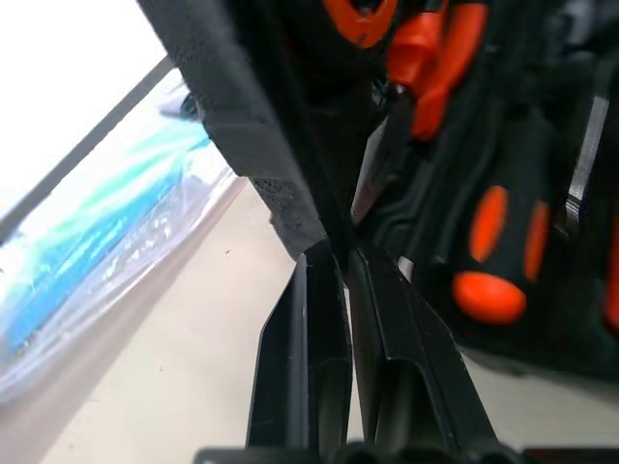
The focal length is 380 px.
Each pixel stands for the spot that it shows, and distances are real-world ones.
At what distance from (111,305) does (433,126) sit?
9.61 inches

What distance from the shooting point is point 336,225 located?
0.320ft

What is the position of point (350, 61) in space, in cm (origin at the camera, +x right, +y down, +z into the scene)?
(1.0, -4.1, 8.9)

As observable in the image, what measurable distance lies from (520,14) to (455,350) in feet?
0.611

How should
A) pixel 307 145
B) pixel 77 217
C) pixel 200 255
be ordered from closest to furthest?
pixel 307 145
pixel 200 255
pixel 77 217

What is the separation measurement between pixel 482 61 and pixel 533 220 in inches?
3.52

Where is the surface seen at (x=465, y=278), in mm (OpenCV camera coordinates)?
(51, 15, 122)

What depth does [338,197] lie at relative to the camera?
0.313 ft

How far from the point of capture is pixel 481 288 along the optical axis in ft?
0.387

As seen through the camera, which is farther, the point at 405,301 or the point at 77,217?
the point at 77,217

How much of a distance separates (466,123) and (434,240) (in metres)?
0.060

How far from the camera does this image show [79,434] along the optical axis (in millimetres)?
210

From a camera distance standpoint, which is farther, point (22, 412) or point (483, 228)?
point (22, 412)

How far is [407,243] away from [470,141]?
0.177 feet

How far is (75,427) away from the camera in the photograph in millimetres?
216

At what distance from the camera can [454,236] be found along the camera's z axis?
0.133 meters

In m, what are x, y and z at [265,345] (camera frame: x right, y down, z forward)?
(-0.007, 0.019, 0.065)

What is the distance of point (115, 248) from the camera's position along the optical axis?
29.7 centimetres

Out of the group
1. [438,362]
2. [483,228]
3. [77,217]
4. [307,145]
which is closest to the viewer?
[438,362]

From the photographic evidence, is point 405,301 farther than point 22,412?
No

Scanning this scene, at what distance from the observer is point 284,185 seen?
0.094 metres

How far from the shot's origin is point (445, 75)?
164mm

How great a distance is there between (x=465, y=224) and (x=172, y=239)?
8.23 inches
